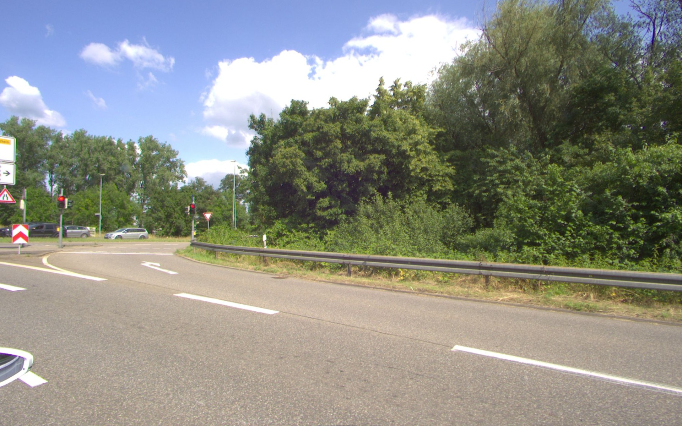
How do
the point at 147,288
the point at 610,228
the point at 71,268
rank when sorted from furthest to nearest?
the point at 71,268
the point at 610,228
the point at 147,288

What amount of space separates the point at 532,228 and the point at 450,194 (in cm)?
1343

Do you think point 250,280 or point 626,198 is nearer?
point 250,280

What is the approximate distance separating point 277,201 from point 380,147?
995cm

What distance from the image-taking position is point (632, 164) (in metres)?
10.1

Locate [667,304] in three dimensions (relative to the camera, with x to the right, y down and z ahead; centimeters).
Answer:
(649, 163, 695)

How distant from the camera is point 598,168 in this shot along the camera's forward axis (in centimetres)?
1142

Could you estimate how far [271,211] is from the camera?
26772 mm

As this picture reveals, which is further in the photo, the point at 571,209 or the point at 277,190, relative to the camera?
the point at 277,190

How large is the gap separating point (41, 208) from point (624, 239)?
305 ft

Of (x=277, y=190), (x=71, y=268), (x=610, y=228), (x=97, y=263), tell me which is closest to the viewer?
(x=610, y=228)

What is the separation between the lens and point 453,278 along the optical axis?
9.70 meters

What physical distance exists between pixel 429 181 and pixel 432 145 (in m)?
3.14

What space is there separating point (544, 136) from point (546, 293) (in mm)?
18233

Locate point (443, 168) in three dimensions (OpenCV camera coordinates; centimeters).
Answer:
(697, -334, 2379)

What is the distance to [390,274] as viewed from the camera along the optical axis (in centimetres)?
1122

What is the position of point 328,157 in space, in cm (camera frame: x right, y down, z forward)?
(-80, -379, 2202)

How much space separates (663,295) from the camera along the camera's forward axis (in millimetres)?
7033

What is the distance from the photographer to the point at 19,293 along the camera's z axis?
24.2 ft

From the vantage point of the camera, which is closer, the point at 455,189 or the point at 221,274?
the point at 221,274

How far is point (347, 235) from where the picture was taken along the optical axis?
752 inches

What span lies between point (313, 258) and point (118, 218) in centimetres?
8252

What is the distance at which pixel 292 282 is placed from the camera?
10108mm
